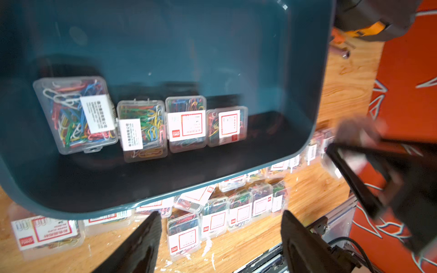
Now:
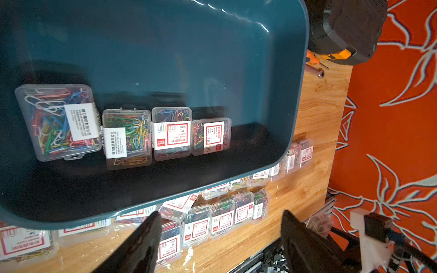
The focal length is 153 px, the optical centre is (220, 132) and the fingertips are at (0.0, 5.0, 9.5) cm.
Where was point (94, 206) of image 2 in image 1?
[114, 198]
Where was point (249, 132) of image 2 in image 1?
[267, 121]
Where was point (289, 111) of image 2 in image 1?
[310, 97]
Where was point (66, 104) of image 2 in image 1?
[82, 96]
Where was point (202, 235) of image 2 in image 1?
[220, 227]
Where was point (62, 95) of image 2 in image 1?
[78, 88]
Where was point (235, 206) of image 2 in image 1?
[253, 198]
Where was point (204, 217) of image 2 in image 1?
[222, 209]
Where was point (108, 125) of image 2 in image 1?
[123, 116]
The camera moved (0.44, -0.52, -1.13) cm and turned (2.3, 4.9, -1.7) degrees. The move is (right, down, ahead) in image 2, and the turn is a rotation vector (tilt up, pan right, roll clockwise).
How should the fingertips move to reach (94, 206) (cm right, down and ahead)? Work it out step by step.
Same point in image 1: (114, 198)
Lens distortion: small
With the camera's turn undone = (114, 198) rotated by (-2.3, -4.9, 1.7) degrees = (89, 207)
Disparity in x = 89 - 94 = -5 px, too small to triangulate
Estimated depth: about 15.4 cm
Right of the camera: about -12.7 cm
Down from the camera: about 7.0 cm
From the fingertips = (right, down, depth) - fingertips = (-12.7, 7.0, 15.4) - (0.0, 5.0, 9.5) = (-12.7, 2.0, 5.9) cm
Would closing now pinch that exact spot? no
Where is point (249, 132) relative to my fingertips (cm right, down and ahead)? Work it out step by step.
Same point in image 1: (267, 121)
Lens distortion: small
With the camera's turn undone = (267, 121) rotated by (-2.3, -4.9, 1.7) degrees = (253, 129)
Disparity in x = 253 - 249 = 4 px, too small to triangulate
Estimated depth: about 31.4 cm
Right of the camera = (x - centre x) * depth / focal length = (249 - 220) * 31.4 / 153 = 6.0 cm
Down from the camera = (y - centre y) * depth / focal length = (132 - 132) * 31.4 / 153 = 0.0 cm
From the fingertips = (right, down, depth) - fingertips = (6.0, 0.0, 31.4) - (0.0, 5.0, 9.5) = (6.0, -5.0, 21.9) cm
Would closing now pinch that exact spot? no
